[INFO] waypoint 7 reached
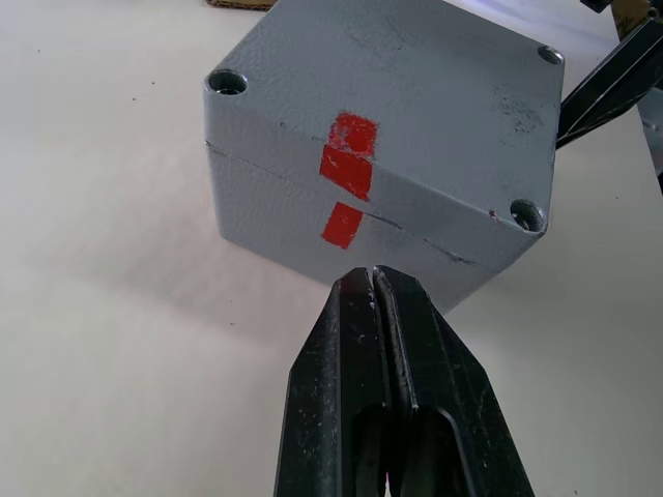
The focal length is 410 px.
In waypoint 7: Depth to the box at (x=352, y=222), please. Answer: 10.0 cm
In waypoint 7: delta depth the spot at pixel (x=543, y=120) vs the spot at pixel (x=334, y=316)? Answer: 2.2 cm
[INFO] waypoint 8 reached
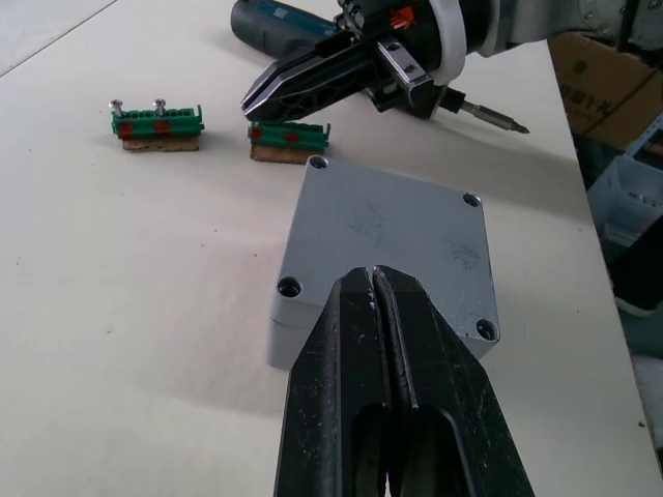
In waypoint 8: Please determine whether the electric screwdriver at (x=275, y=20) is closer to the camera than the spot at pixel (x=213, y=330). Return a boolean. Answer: False
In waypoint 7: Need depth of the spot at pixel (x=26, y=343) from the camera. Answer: 10.6 cm
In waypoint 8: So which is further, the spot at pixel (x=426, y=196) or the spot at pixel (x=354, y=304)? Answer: The spot at pixel (x=426, y=196)
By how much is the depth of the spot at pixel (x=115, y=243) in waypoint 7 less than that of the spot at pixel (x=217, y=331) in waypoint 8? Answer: 5.2 cm
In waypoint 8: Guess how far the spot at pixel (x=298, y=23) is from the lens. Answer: 28.6 cm
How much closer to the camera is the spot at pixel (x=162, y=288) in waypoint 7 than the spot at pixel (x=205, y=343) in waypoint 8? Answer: 5.2 cm
